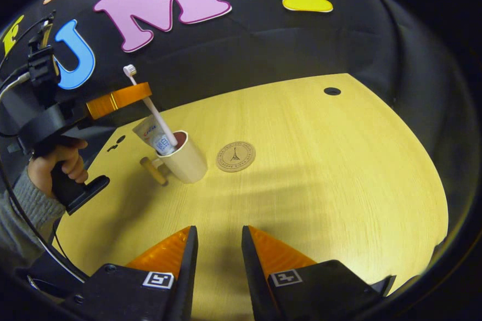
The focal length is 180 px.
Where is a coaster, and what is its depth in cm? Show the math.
Pixel: (237, 153)
Edge pixels: (216, 163), (254, 150)
Apparent size = √((254 - 216)² + (163 - 150)²) = 40 px
Actual size ≈ 9.0 cm
Distance = focal length · actual size / apparent size = 180 · 9.0 / 40 = 40.5 cm
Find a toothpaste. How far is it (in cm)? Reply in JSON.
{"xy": [150, 131], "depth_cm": 31.0}
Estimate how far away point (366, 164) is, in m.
0.233
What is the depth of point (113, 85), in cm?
55.8
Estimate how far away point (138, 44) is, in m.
0.419
